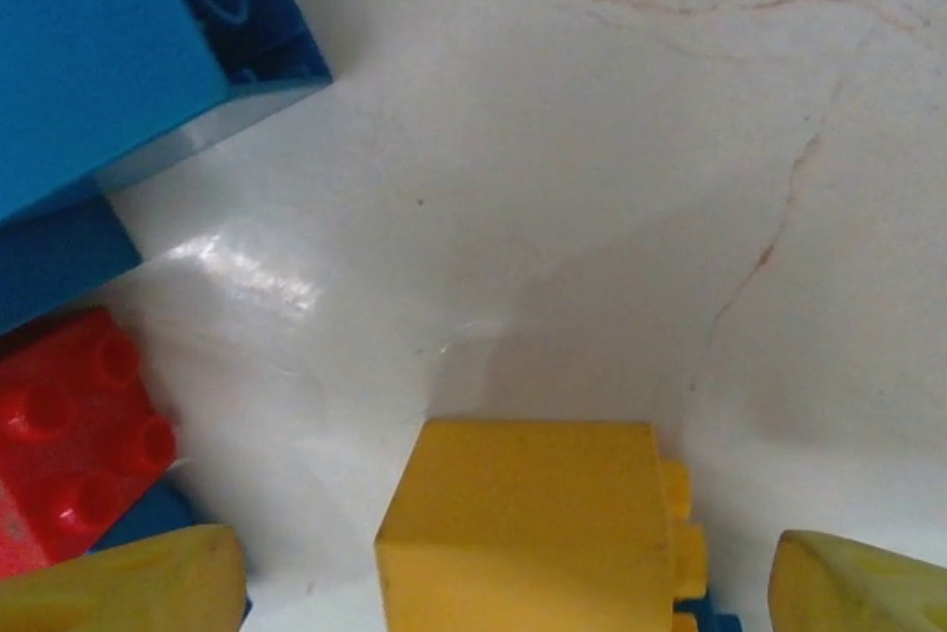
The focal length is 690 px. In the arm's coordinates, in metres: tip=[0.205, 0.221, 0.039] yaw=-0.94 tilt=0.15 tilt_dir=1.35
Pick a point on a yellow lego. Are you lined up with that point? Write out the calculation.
Yellow lego: pixel (528, 571)
Where the gripper would land: (508, 562)
Error right in the image ≈ 0.003 m
Error up in the image ≈ 0.003 m
Image right, in the arm's axes = (cos(yaw), sin(yaw)) = (cos(-0.94), sin(-0.94)) = (0.590, -0.808)
Image up, in the arm's axes = (-sin(yaw), cos(yaw)) = (0.808, 0.590)
Move = error right × image right + error up × image up = 0.003 × (0.590, -0.808) + 0.003 × (0.808, 0.590) = (0.004, -0.001) m
Goal = tip + move = (0.205, 0.221) + (0.004, -0.001) = (0.209, 0.220) m
Length of the move = √(0.004² + (-0.001)²) = 0.004 m
Lined up (within 0.02 m)? 0.004 < 0.02, so yes
